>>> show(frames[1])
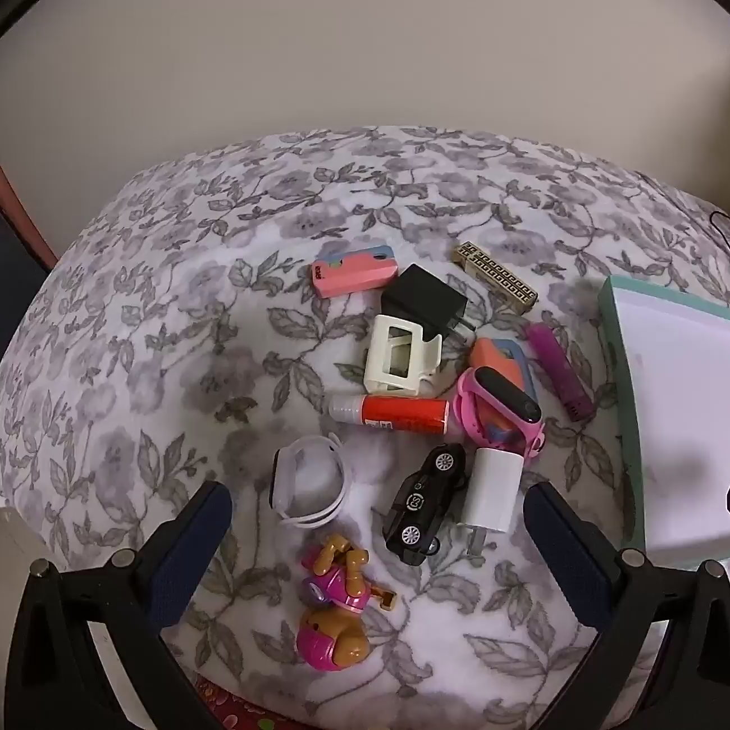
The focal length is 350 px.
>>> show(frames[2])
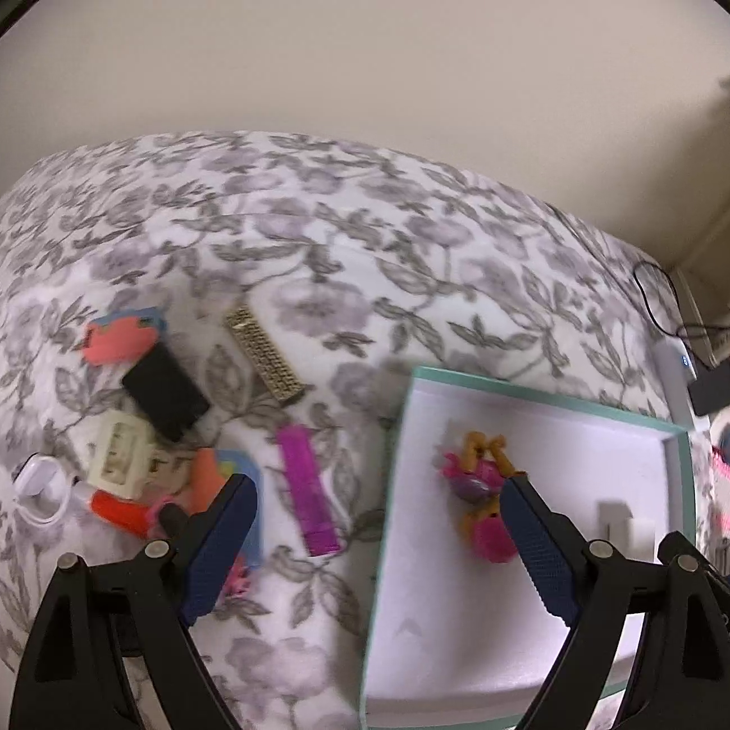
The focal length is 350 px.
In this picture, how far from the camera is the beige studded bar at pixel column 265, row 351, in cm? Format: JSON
{"value_cm": 22.3}
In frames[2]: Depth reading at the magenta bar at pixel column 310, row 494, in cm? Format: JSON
{"value_cm": 19.5}
